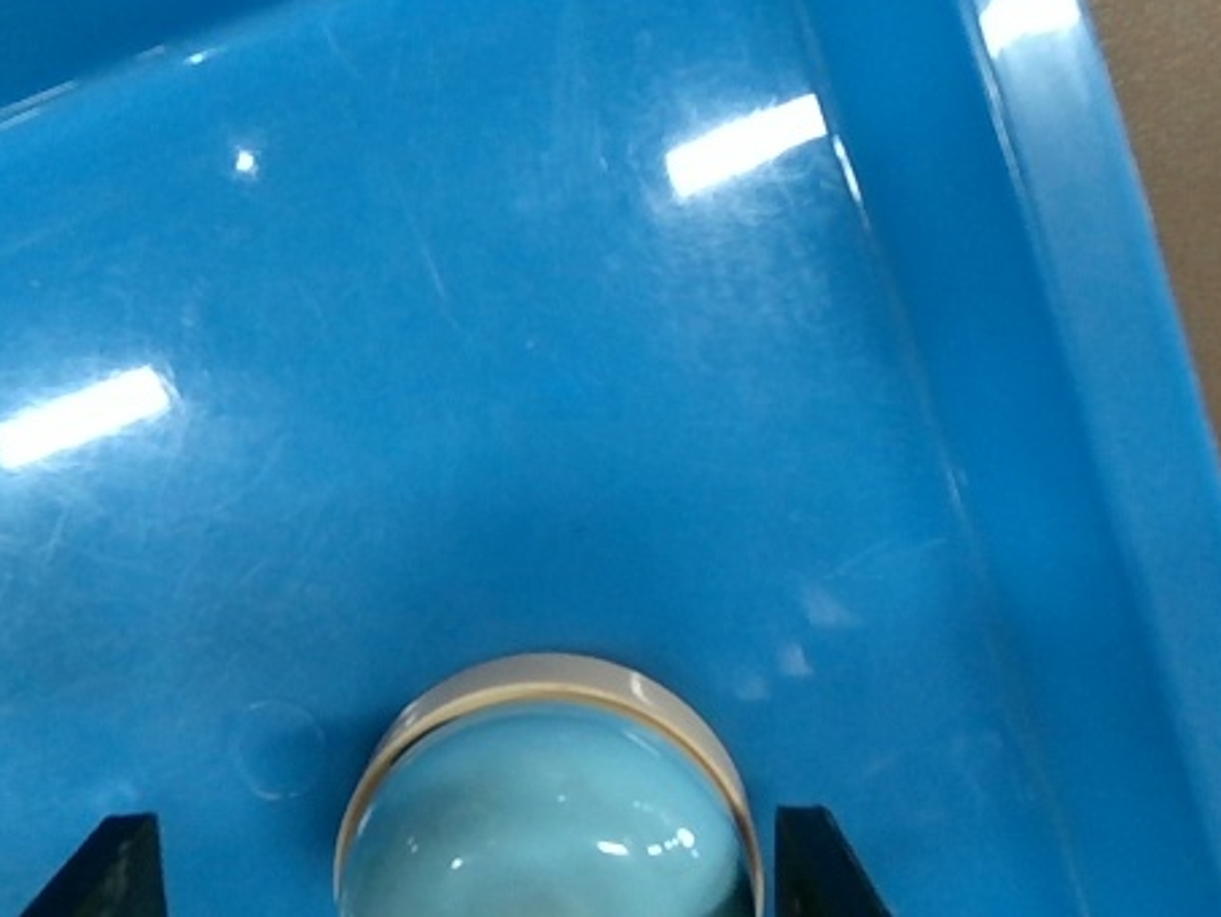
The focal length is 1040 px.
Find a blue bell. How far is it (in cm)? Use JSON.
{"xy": [544, 880], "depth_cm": 12.7}
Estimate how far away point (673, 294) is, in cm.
15.4
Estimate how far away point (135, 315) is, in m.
0.159
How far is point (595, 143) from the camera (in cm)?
15.3
